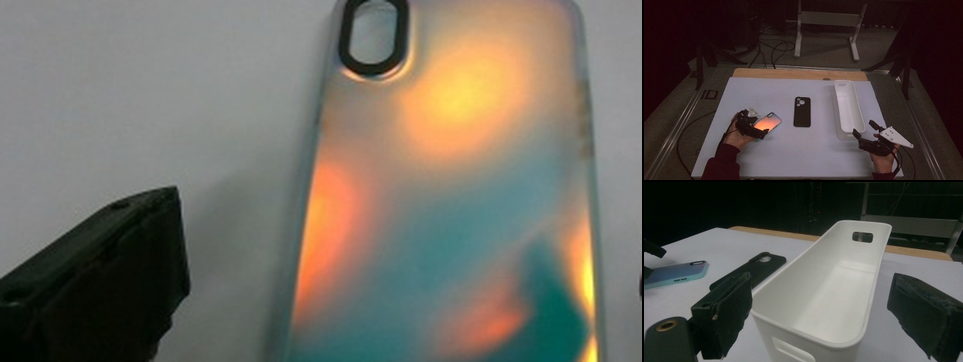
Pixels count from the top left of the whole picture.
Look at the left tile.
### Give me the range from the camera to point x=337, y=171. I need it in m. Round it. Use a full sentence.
Point x=337, y=171 sits 0.12 metres from the camera.

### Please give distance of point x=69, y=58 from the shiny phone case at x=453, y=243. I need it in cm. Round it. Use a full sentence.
A straight line from point x=69, y=58 to the shiny phone case at x=453, y=243 would be 13 centimetres long.

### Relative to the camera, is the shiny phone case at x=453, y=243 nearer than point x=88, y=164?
yes

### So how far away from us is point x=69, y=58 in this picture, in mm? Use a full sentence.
The estimated depth of point x=69, y=58 from the camera is 158 millimetres.

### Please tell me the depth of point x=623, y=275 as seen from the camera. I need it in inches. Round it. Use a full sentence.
The camera sees point x=623, y=275 at a depth of 4 inches.

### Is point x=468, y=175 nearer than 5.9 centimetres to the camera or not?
no

